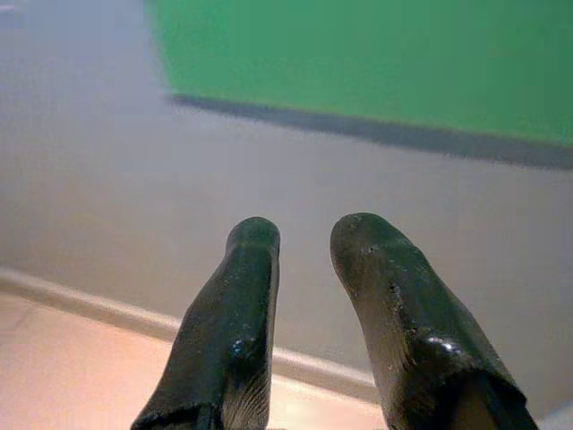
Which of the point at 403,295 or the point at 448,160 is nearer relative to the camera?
the point at 403,295

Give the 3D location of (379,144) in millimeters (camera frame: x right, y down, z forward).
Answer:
(79, -57, 313)

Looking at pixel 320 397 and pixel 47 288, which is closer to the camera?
pixel 320 397

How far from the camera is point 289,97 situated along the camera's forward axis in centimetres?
30.6

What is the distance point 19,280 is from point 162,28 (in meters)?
0.885

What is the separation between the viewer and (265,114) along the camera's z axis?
327 millimetres

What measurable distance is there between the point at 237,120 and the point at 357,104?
0.115 meters

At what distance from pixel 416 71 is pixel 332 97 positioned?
0.218ft

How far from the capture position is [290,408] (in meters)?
0.712

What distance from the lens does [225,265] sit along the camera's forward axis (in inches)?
2.87

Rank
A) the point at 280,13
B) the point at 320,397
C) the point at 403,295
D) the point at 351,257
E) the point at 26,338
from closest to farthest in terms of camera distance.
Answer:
1. the point at 403,295
2. the point at 351,257
3. the point at 280,13
4. the point at 320,397
5. the point at 26,338

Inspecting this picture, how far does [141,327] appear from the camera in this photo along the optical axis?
0.821m

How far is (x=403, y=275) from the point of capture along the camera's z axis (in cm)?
6.7

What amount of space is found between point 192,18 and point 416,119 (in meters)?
0.192

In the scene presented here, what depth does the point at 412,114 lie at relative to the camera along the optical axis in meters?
0.283

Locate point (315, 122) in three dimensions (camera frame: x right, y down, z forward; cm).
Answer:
(2.5, -7.7, 31.6)

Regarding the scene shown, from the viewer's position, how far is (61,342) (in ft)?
2.762

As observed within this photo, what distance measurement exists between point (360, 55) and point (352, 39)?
0.013m

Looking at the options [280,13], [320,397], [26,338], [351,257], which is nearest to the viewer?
[351,257]

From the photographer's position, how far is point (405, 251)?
7.4 cm

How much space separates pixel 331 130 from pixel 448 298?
10.57 inches

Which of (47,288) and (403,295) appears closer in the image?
(403,295)

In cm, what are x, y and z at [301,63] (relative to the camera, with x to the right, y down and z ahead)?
(1.1, -11.4, 28.1)
